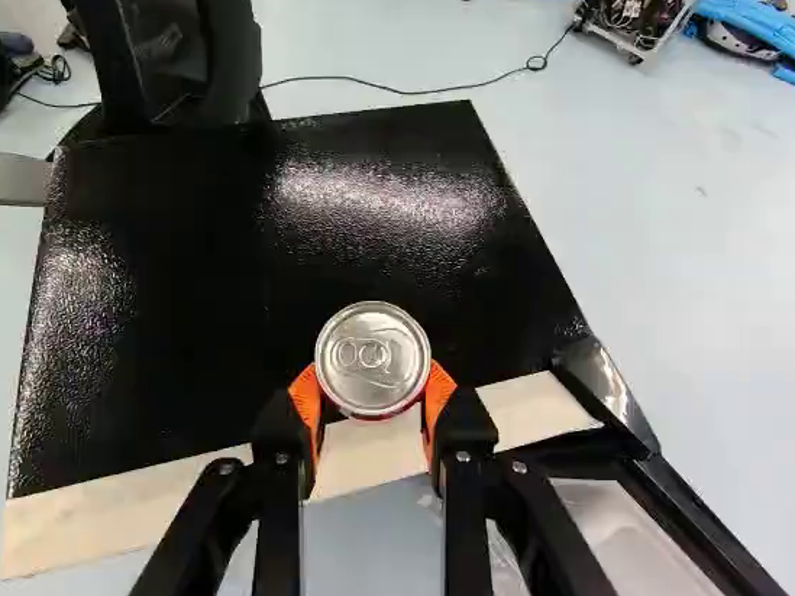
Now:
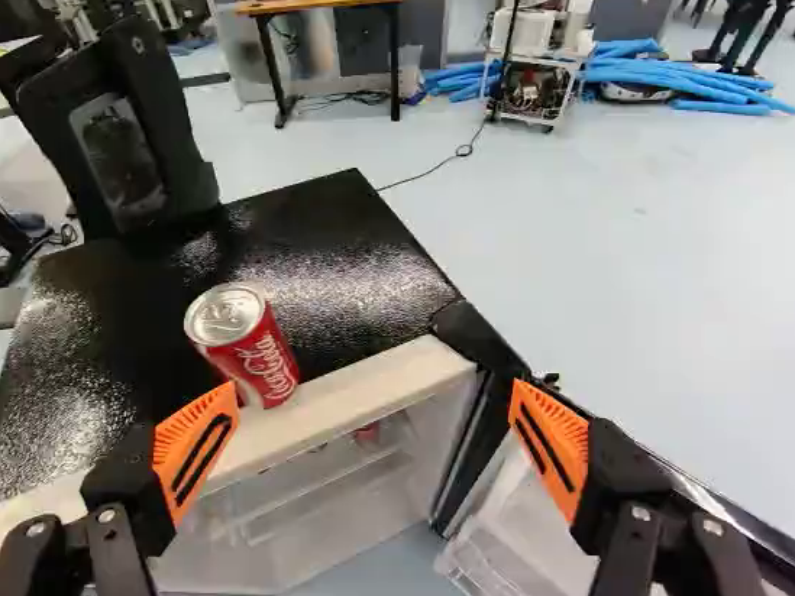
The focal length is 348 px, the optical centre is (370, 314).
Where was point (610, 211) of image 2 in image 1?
[672, 182]
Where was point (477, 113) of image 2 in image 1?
[562, 16]
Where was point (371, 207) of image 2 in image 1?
[488, 169]
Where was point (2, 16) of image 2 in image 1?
out of view
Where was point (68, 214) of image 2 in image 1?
[61, 43]
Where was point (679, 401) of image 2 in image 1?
[672, 396]
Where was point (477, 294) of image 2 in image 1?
hidden
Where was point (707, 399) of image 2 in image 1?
[697, 400]
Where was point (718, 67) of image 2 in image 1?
out of view
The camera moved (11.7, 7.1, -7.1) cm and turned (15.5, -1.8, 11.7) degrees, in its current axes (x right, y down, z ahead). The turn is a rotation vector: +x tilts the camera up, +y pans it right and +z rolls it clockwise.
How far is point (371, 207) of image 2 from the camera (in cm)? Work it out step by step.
Match in image 1: (488, 169)
Lens distortion: small
With the camera's turn undone = (488, 169) rotated by (-15.5, 1.8, -11.7) degrees = (470, 249)
Disparity in x = 470 - 371 = 99 px
Pixels from centre = 470 - 370 = 100 px
Depth = (focal length * move right - pixels from centre * move ahead) / disparity = (348 * 11.7 - 100 * (-7.1)) / 99 = (4071.6 - (-710)) / 99 = 4781.6 / 99 = 48.3 cm
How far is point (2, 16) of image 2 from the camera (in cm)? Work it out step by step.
Match in image 1: out of view, so can't triangulate
Estimated depth: about 170.2 cm
